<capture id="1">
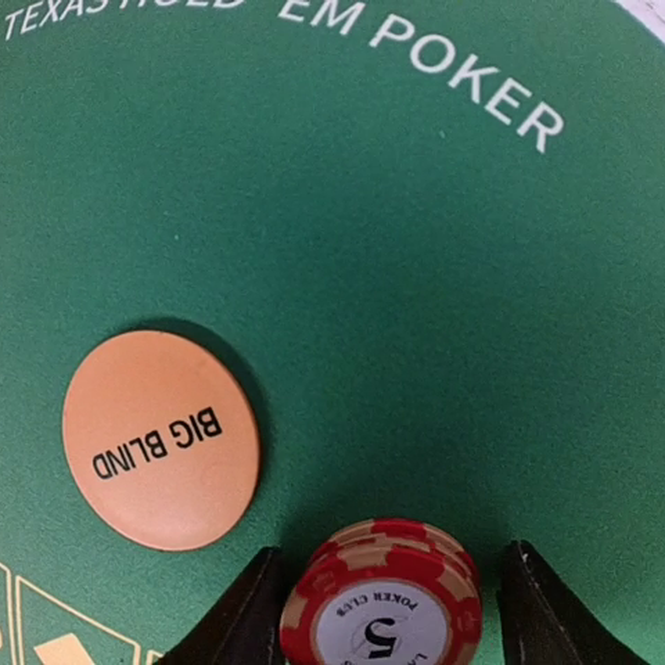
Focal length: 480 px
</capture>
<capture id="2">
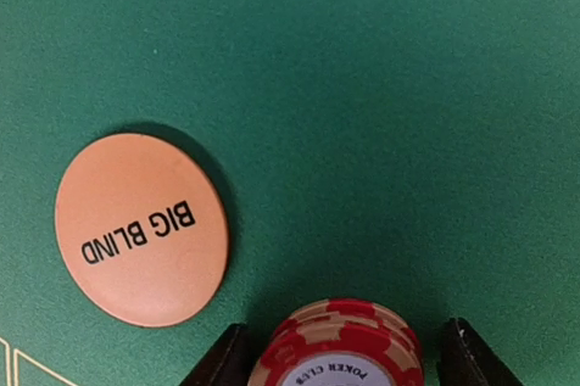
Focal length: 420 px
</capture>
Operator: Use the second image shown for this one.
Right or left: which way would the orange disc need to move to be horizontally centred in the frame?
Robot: right
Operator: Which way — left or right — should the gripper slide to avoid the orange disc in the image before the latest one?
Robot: right
